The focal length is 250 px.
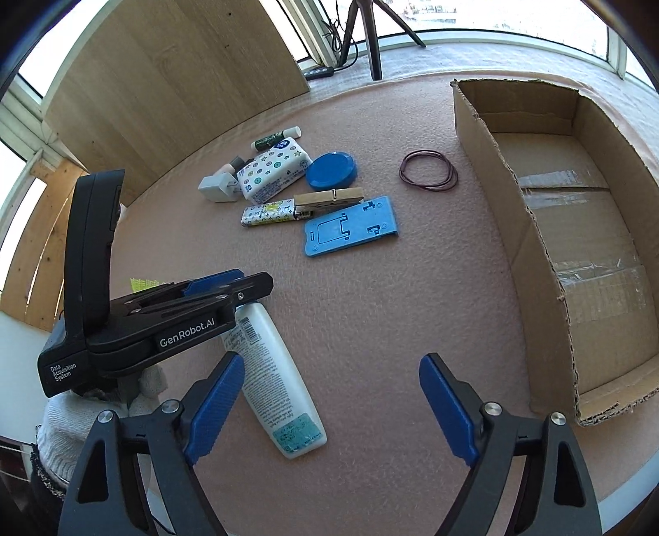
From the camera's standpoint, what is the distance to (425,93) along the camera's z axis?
23.9 cm

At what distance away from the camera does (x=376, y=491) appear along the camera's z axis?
0.13m

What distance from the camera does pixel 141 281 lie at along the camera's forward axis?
9.36 inches

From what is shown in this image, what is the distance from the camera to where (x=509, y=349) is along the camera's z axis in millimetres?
131

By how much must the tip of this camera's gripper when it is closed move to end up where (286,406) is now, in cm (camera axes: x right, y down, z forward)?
(-3.0, 4.2, 2.1)

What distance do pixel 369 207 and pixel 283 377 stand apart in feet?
0.48

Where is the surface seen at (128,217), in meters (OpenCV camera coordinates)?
(-0.493, -0.167, 0.459)

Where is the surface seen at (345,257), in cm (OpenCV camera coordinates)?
(1.2, -2.3, 19.8)

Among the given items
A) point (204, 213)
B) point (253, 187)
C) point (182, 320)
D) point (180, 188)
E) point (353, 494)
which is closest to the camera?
point (182, 320)

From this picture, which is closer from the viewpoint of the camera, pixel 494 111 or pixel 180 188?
pixel 494 111

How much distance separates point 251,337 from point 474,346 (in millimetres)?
152

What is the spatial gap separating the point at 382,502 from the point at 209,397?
0.14 metres

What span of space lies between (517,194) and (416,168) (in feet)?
0.38

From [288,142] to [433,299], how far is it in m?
0.21

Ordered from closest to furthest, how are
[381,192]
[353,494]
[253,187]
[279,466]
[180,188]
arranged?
[353,494] → [279,466] → [381,192] → [253,187] → [180,188]

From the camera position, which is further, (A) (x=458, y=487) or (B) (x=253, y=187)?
(B) (x=253, y=187)

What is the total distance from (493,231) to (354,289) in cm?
11.7

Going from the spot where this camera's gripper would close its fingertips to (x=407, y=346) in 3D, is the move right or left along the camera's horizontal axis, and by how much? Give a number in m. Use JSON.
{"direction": "right", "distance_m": 0.049}

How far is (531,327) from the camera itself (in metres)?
0.12

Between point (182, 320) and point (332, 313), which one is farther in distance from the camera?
point (332, 313)

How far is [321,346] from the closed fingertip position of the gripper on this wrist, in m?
0.05

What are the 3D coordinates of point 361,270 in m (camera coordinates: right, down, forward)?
(0.023, -0.012, 0.189)

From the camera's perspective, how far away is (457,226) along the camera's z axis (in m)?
0.17

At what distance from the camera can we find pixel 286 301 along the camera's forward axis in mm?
204

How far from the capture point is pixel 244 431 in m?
0.18

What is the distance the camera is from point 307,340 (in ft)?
0.61

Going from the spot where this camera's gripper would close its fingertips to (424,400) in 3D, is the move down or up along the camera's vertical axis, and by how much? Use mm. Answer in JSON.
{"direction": "down", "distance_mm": 35}
